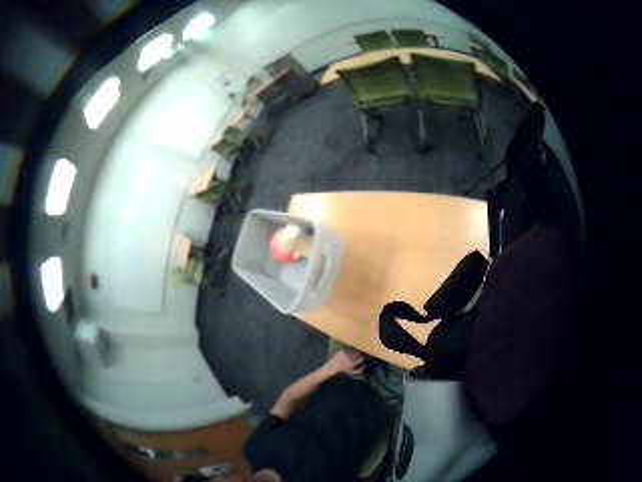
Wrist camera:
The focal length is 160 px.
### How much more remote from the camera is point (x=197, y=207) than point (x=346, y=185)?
~1.32 m.

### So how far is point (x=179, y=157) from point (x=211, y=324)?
~2.87 m.

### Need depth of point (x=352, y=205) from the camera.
~0.47 m.

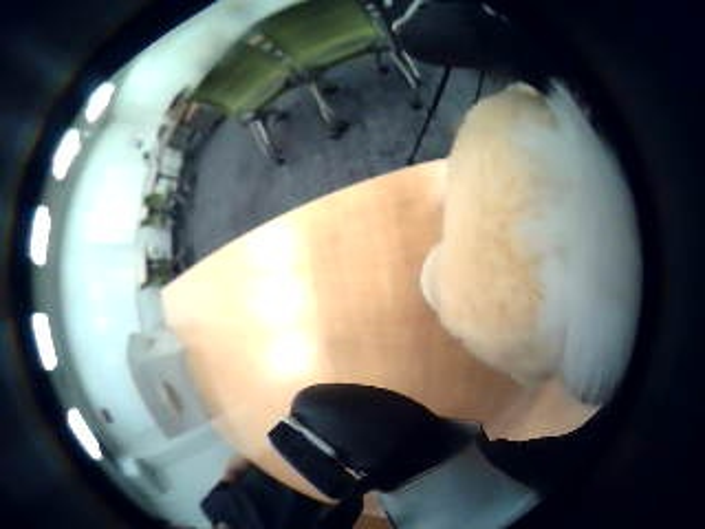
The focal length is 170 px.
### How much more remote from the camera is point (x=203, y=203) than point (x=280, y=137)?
~0.67 m.

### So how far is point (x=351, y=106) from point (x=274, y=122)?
~0.69 m.

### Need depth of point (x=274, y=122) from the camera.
~1.16 m.

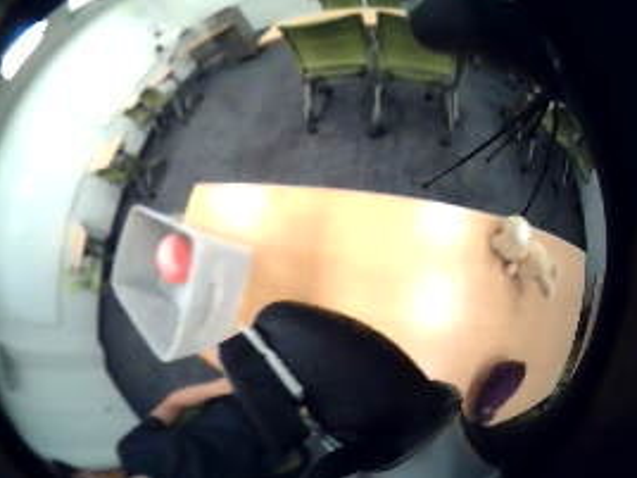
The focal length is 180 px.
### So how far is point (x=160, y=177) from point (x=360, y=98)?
~2.14 m.

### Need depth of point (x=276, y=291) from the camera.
~0.38 m.

